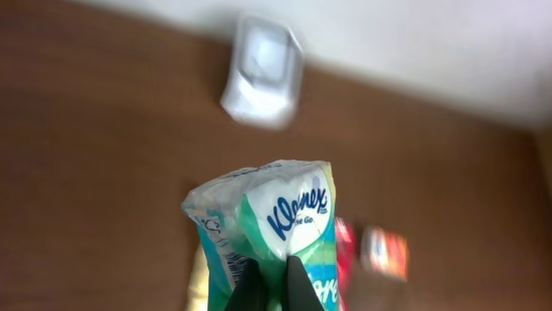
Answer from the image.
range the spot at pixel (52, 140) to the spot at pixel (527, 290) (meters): 0.899
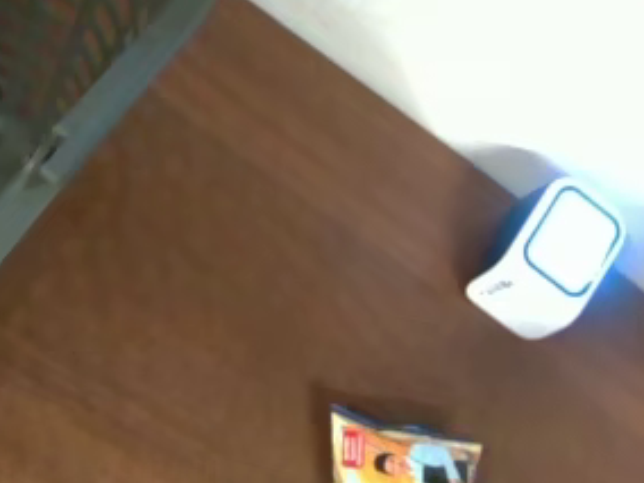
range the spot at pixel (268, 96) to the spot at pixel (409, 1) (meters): 0.146
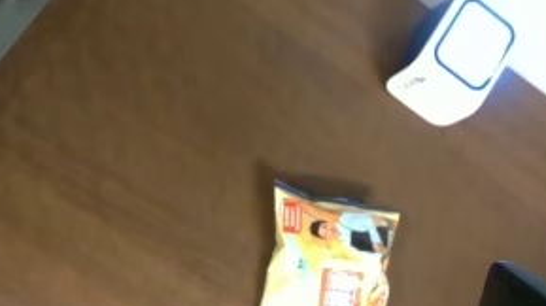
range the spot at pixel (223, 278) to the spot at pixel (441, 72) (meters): 0.311
